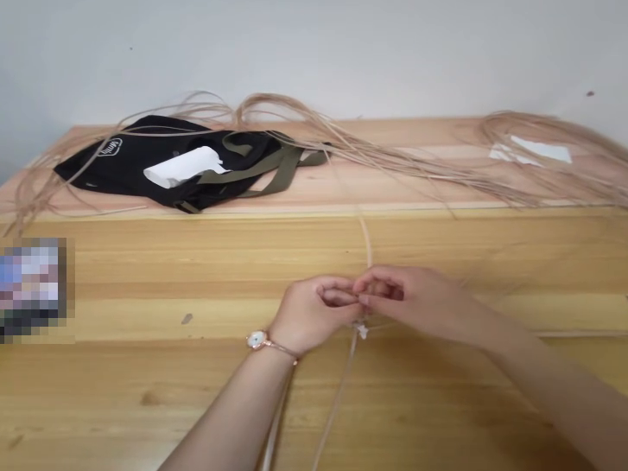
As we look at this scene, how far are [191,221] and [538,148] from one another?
0.677m

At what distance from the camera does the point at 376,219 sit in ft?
1.394

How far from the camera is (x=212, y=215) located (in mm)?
412

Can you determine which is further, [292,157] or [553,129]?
[553,129]

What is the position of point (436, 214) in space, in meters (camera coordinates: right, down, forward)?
(0.185, -0.045, 0.440)

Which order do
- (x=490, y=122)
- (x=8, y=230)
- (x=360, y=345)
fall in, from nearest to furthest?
(x=360, y=345) < (x=8, y=230) < (x=490, y=122)

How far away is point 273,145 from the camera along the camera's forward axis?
525 millimetres

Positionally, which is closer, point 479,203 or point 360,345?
point 360,345

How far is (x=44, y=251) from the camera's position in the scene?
0.347m

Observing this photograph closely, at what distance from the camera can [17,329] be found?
309 mm

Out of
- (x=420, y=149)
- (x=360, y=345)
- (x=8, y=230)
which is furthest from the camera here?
(x=420, y=149)

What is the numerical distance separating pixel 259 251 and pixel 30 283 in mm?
277

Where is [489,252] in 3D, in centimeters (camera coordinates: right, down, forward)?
(23.6, 2.8, 40.3)

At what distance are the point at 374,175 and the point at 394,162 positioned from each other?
0.063m

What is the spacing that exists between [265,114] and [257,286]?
541mm

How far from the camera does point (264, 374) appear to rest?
0.759 feet

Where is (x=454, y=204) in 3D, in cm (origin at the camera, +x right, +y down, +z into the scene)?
(22.1, -6.7, 45.4)

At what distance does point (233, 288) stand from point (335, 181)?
290 millimetres

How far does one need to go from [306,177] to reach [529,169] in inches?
15.87

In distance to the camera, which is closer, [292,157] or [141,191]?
[141,191]

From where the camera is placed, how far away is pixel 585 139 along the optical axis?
0.593m

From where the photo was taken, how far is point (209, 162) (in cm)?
44.5

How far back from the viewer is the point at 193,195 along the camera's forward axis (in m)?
0.395
